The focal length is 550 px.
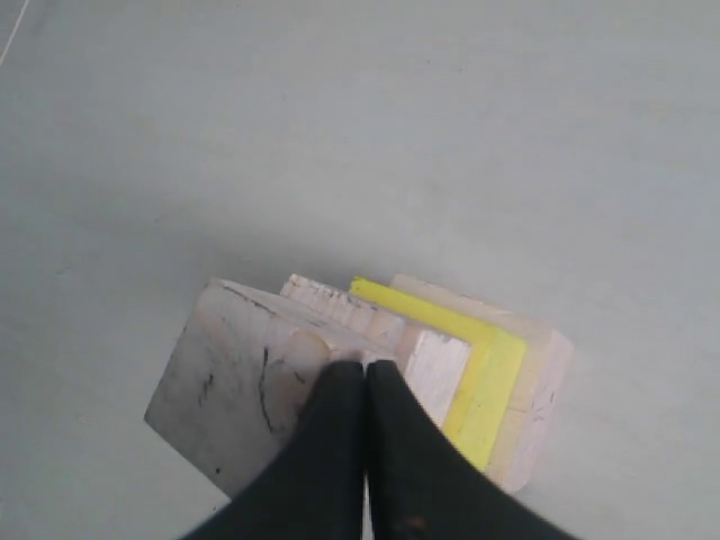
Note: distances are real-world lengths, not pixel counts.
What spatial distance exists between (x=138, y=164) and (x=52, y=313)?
158 millimetres

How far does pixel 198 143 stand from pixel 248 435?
15.78 inches

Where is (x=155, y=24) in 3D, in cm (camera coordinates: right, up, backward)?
(-20.0, 22.1, -55.1)

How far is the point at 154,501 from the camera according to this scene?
0.412 m

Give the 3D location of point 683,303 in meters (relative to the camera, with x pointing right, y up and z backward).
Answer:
(0.167, -0.028, -0.288)

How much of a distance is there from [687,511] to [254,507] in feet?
0.911

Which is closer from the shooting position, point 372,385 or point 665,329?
point 372,385

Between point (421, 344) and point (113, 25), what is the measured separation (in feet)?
1.876

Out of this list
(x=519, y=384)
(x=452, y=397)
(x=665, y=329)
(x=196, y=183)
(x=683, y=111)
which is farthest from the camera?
(x=196, y=183)

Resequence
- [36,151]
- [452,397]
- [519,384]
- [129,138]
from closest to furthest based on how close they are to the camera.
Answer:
[452,397] → [519,384] → [129,138] → [36,151]

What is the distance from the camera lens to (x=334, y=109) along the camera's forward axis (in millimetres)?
421

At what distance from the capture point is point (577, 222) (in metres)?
0.321

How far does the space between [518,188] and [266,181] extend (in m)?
0.196

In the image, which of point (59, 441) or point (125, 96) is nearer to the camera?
point (59, 441)

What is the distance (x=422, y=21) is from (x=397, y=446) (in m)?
0.379

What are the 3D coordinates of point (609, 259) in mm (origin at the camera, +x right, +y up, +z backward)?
(138, -6, -309)

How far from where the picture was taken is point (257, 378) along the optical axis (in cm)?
12.4

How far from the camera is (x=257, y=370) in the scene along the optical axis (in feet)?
0.408

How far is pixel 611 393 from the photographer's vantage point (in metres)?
0.293

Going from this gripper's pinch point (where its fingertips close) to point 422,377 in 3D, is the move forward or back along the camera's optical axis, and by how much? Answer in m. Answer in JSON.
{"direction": "forward", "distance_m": 0.041}

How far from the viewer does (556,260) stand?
321 millimetres

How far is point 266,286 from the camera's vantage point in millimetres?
412

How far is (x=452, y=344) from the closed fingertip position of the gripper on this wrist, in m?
0.061

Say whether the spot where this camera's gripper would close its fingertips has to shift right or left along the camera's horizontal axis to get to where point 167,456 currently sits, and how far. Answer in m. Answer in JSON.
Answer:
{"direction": "left", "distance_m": 0.144}

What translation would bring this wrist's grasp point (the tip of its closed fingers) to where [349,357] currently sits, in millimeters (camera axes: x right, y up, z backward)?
(-4, 10, -1)

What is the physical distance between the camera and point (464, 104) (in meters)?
0.373

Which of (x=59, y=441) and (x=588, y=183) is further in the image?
(x=59, y=441)
